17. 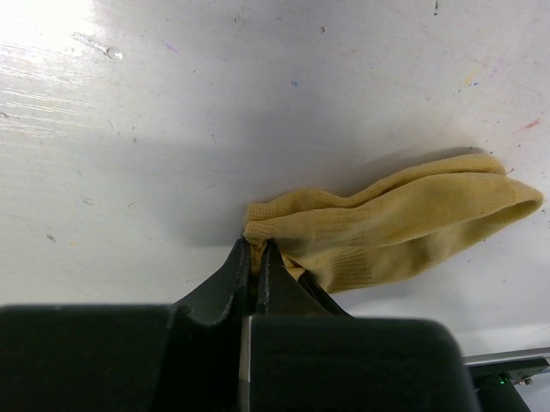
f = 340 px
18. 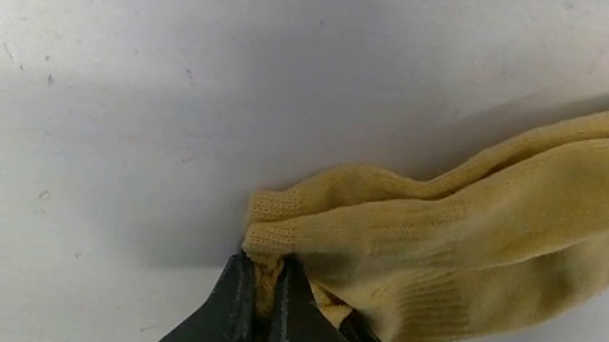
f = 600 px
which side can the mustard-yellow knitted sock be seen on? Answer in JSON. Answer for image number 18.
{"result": "right"}
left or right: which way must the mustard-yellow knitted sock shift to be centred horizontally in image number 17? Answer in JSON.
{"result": "left"}
